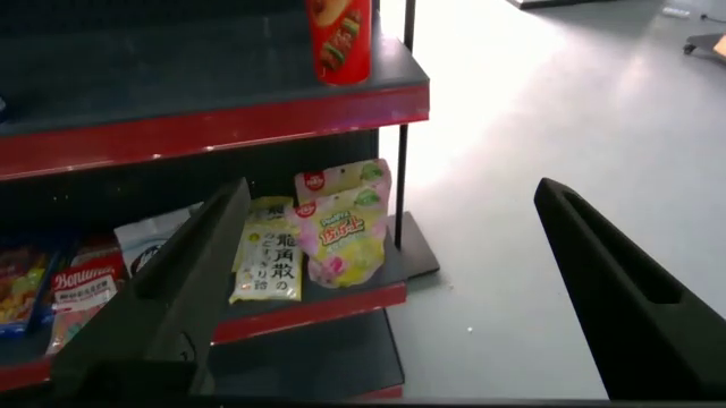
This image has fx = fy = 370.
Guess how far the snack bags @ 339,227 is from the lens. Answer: ~25.2 in
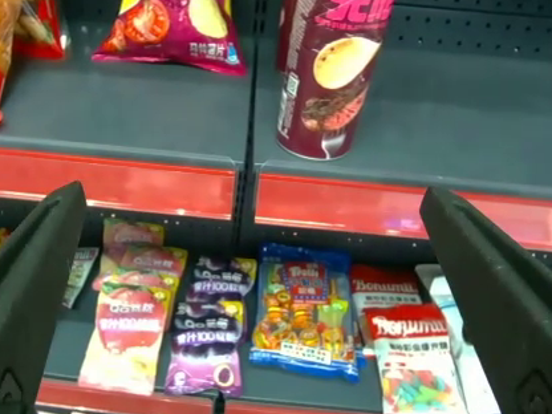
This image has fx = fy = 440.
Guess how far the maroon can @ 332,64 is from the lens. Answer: ~12.1 in
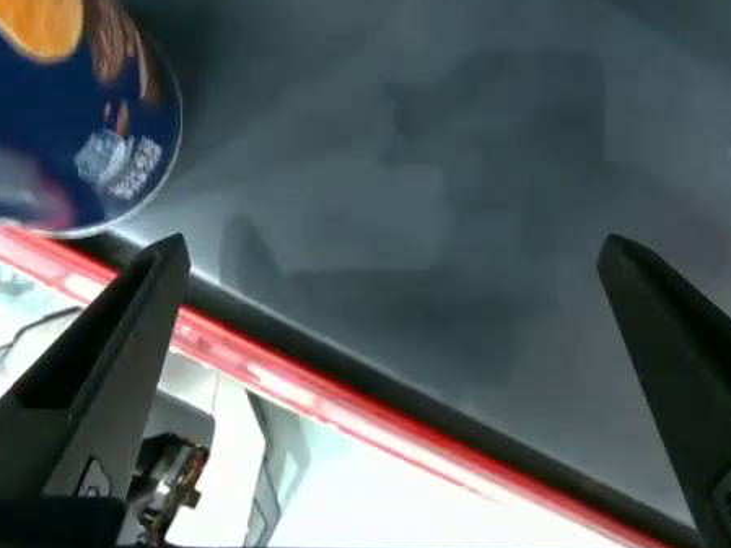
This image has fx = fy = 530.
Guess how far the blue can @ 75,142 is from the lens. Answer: ~4.5 in
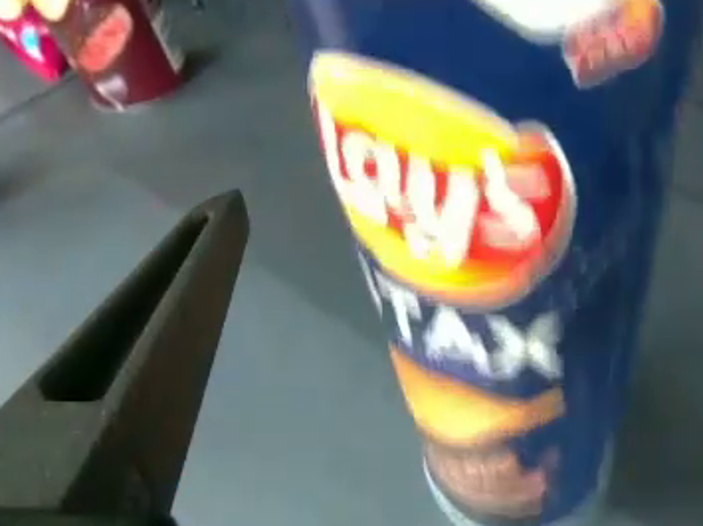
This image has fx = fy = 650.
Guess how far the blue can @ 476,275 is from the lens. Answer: ~4.4 in
